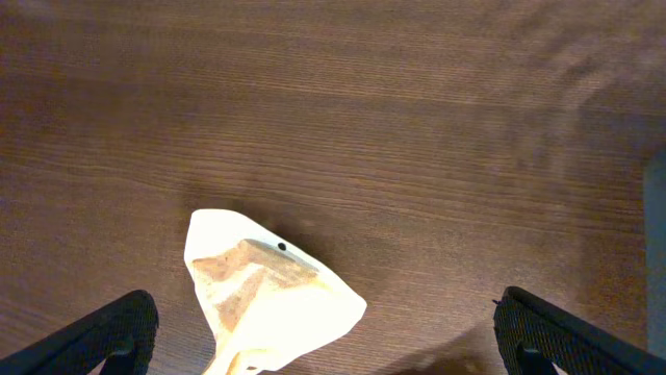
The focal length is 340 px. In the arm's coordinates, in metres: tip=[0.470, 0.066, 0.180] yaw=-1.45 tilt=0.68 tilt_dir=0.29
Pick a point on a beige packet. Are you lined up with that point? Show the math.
Beige packet: at (281, 306)
Going straight down, the gripper lands at: (361, 279)
Error right in the image ≈ -0.055 m
Error up in the image ≈ -0.018 m
Image right, in the arm's axes = (cos(yaw), sin(yaw)) = (cos(-1.45), sin(-1.45)) = (0.121, -0.993)
Image up, in the arm's axes = (-sin(yaw), cos(yaw)) = (0.993, 0.121)
Move = error right · image right + error up · image up = -0.055 · (0.121, -0.993) + (-0.018) · (0.993, 0.121) = (-0.025, 0.052) m
Target = tip + move = (0.470, 0.066) + (-0.025, 0.052) = (0.445, 0.118) m
Length of the move = √((-0.025)² + 0.052²) = 0.058 m
Lined up (within 0.02 m)? 0.058 ≥ 0.02, so no
